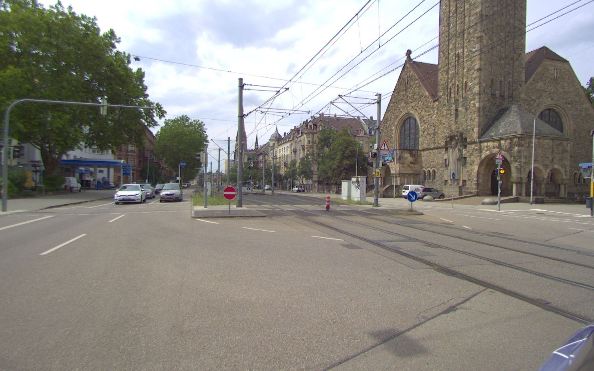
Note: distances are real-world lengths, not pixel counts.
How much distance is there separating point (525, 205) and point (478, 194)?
10255mm

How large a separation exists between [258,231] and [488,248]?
617cm

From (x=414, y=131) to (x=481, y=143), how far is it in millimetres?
13865

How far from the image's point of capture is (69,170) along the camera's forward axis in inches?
2696

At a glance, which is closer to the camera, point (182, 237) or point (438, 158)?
point (182, 237)

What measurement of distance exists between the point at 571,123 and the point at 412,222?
47.7 metres

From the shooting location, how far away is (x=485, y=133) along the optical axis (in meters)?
39.7

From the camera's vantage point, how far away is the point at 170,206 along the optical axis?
66.6 feet

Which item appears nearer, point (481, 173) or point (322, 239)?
point (322, 239)

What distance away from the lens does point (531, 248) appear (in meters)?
8.23

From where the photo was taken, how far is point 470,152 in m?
41.2

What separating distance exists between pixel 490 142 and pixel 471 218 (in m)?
27.2

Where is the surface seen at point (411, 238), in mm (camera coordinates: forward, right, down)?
(9337, 3133, 1414)

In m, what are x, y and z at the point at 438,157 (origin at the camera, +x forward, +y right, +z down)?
(46.39, 19.25, -3.65)

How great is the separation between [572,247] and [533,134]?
105ft

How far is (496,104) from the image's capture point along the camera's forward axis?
133 ft

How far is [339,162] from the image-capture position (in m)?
61.2

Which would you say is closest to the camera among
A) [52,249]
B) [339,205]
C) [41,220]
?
[52,249]

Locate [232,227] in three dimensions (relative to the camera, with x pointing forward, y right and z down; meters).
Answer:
(11.50, -2.19, 1.36)

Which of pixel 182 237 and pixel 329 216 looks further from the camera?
pixel 329 216

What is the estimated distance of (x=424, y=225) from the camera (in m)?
12.6

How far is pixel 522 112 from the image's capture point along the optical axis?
123 ft

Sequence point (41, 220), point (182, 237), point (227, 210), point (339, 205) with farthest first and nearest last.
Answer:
point (339, 205)
point (227, 210)
point (41, 220)
point (182, 237)
